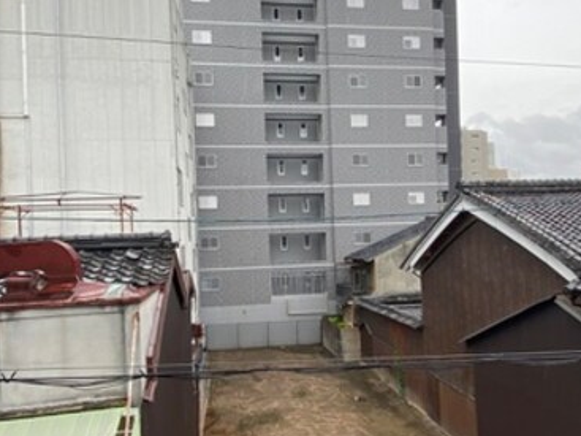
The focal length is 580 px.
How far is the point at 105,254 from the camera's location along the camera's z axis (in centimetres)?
1088

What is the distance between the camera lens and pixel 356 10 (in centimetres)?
3811

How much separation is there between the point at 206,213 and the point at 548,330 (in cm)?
2585

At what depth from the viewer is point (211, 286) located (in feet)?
114

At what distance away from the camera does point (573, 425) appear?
10544 millimetres

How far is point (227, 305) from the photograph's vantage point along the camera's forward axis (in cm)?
3470

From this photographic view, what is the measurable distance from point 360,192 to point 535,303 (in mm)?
25901

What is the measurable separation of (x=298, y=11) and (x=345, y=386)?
26005mm

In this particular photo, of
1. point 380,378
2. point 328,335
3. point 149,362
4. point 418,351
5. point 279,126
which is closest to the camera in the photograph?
point 149,362

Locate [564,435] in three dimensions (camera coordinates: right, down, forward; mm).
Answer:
(5384, 4257, 10834)

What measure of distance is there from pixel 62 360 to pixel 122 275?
3478mm

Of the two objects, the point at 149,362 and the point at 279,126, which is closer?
the point at 149,362

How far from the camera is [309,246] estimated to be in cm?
3695

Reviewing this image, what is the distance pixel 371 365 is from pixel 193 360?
11562 mm

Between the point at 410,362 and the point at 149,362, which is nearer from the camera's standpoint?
the point at 410,362

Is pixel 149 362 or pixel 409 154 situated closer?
pixel 149 362

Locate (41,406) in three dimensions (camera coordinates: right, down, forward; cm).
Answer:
(-270, 207, 642)

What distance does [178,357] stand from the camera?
509 inches

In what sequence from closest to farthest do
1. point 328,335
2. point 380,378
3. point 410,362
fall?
point 410,362, point 380,378, point 328,335

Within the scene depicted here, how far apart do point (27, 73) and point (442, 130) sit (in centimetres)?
2640

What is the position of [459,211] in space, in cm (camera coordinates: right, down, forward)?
(463, -15, 1537)

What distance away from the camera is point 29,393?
6441mm

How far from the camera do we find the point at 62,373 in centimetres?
654
